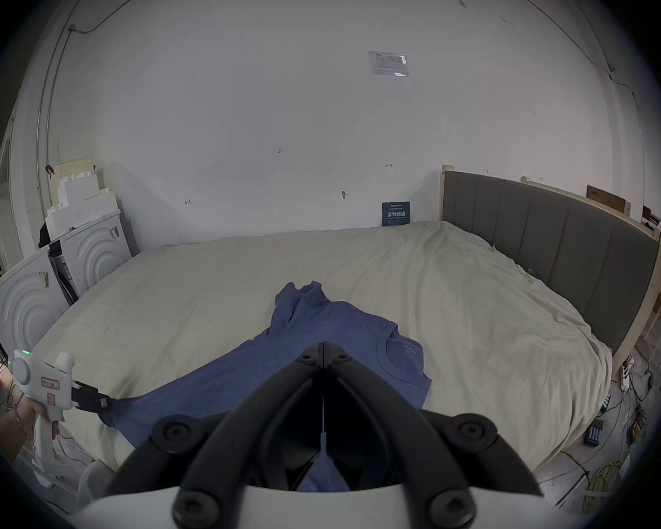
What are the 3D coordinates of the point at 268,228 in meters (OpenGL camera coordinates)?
(-0.368, 0.217, -1.218)

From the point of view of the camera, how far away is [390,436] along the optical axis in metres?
0.047

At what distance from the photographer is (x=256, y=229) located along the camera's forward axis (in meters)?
1.217

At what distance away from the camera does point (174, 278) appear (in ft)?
2.349

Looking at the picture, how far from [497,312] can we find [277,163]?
117.5 cm

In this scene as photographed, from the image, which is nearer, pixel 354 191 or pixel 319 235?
pixel 319 235

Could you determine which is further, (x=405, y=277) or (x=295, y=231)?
(x=295, y=231)

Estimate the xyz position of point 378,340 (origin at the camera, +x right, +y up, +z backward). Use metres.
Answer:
(0.099, -0.153, -0.408)

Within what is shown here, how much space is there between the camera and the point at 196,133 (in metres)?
0.935

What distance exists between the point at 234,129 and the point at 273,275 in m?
0.903

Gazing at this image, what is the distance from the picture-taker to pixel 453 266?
2.054 ft

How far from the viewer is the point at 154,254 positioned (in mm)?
1000

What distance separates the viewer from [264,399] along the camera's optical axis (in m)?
0.063

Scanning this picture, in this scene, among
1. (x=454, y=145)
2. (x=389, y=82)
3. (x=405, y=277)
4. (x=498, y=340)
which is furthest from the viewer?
(x=454, y=145)

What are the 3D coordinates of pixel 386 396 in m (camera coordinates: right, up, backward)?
(0.020, -0.047, -0.065)

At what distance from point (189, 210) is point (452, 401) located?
152.1 centimetres

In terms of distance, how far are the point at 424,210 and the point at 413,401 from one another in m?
1.167

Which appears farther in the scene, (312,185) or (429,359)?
(312,185)

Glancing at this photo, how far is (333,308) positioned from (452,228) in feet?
2.524

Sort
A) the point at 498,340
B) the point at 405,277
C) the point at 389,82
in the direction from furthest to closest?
1. the point at 389,82
2. the point at 405,277
3. the point at 498,340

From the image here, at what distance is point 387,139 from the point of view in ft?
3.363

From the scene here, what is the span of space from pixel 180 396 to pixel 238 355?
153 mm

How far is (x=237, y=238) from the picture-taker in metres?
1.135
